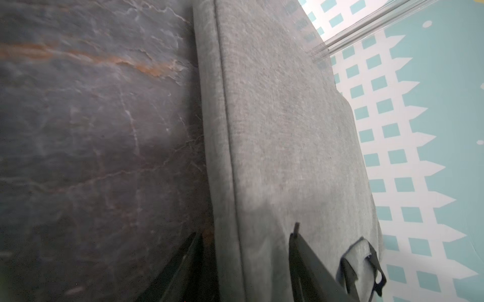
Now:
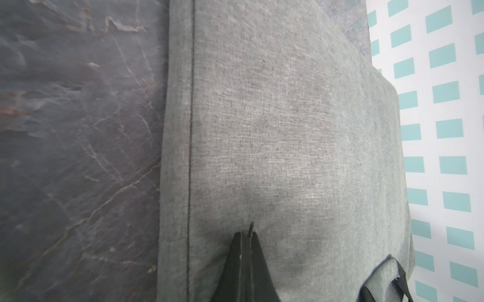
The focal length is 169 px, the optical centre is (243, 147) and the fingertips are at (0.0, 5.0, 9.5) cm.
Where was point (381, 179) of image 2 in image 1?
[349, 172]
